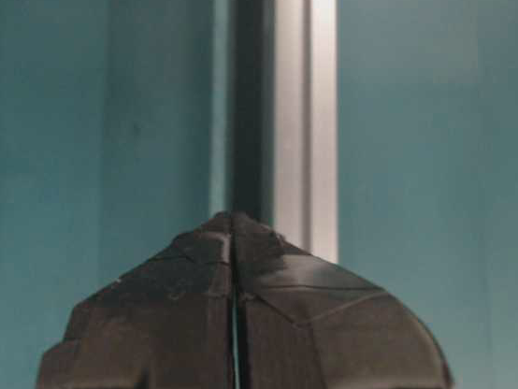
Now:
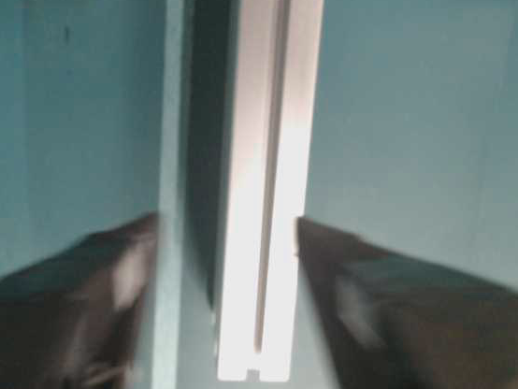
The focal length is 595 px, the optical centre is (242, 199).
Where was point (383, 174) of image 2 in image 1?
[398, 224]
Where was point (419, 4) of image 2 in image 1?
[406, 89]
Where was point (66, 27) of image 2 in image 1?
[133, 118]
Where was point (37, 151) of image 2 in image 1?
[106, 217]
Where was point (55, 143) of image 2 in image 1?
[121, 210]
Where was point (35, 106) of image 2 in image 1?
[106, 180]
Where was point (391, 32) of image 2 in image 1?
[387, 110]
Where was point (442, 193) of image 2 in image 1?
[451, 238]
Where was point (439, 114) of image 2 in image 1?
[437, 172]
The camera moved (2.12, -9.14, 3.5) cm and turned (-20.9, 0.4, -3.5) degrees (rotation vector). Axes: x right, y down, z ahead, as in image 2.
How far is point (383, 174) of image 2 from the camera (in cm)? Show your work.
In image 1: (398, 224)
Lens distortion: small
Without the rotation = (398, 224) rotated by (20.9, -0.4, 3.5) degrees = (406, 10)
Shift in y = 10 - 174 = -164 px
Pixels from centre = 10 - 199 = -189 px
Depth = (focal length * move down - pixels from centre * move ahead) / shift = (595 * (-9.14) - (-189) * 3.5) / (-164) = (-5438.3 - (-661.5)) / (-164) = -4776.8 / (-164) = 29.1 cm
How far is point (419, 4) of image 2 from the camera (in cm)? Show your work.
In image 1: (406, 89)
Lens distortion: small
Without the rotation = (406, 89) rotated by (20.9, -0.4, 3.5) degrees = (440, -151)
Shift in y = -151 - 4 = -155 px
Pixels from centre = -151 - 199 = -350 px
Depth = (focal length * move down - pixels from centre * move ahead) / shift = (595 * (-9.14) - (-350) * 3.5) / (-155) = (-5438.3 - (-1225)) / (-155) = -4213.3 / (-155) = 27.2 cm
